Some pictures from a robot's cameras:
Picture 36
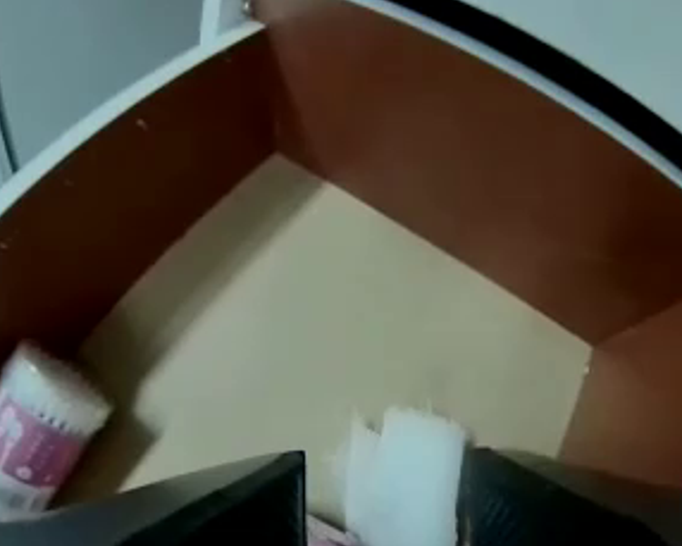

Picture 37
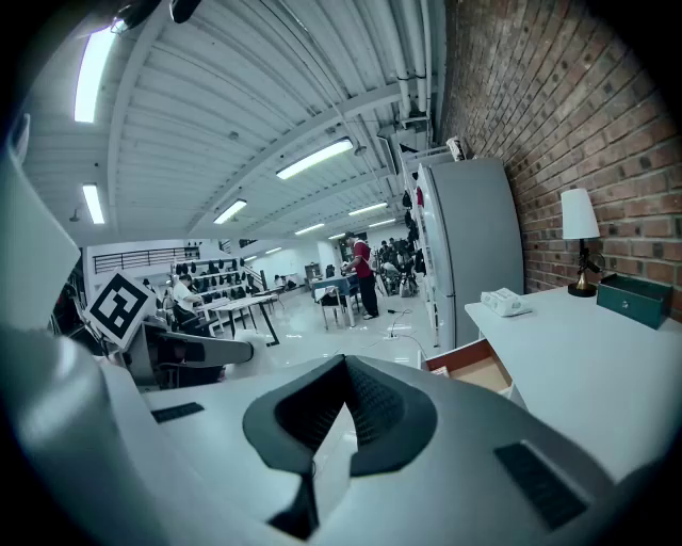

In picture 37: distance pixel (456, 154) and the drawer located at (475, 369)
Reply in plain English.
About 1261 millimeters.
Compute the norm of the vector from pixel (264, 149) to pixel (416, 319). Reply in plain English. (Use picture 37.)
Close to 3626 millimeters.
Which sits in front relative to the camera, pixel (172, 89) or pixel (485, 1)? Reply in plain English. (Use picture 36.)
Pixel (485, 1) is nearer.
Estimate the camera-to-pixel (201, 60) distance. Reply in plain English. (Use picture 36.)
Around 164 millimeters.
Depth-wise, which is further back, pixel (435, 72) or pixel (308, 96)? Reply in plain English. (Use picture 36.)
The more distant is pixel (308, 96).
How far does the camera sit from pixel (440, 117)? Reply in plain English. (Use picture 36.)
167 millimeters or so.
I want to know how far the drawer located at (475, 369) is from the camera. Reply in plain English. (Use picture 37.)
It's about 512 millimeters away.
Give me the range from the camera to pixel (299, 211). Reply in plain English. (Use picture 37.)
I'd say 4316 millimeters.
